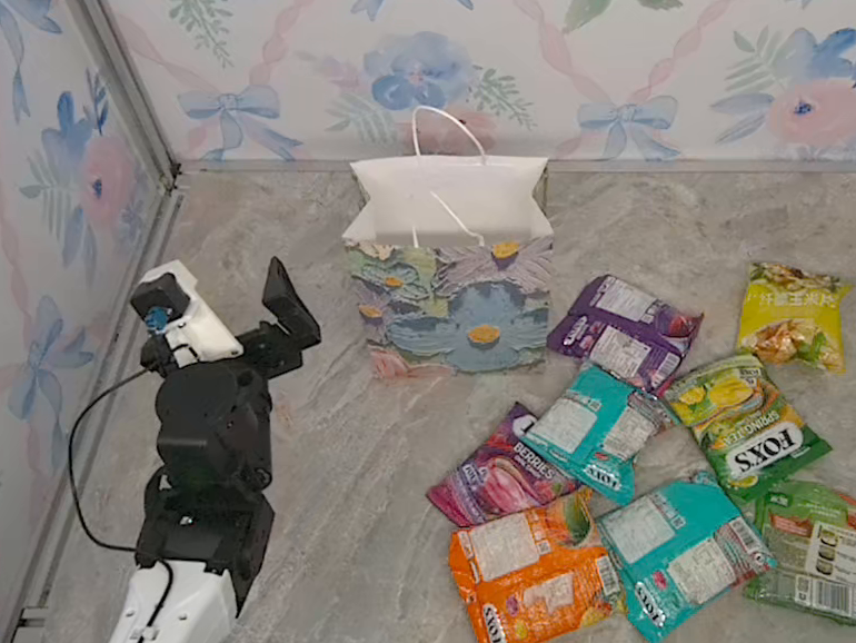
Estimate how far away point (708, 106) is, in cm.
119.8
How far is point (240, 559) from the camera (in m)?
0.58
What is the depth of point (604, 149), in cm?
125.9
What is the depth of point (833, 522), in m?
0.89
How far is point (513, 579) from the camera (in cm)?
82.6
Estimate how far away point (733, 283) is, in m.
1.10
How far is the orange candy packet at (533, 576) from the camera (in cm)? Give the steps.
Edge pixels: (462, 603), (604, 548)
True span ≈ 15.1 cm
Span in the image = √((604 − 462)² + (603 − 548)²) = 152 px
Focal length ≈ 830 px
Distance = focal length × true span / span in the image = 830 × 15.1 / 152 = 82.5 cm
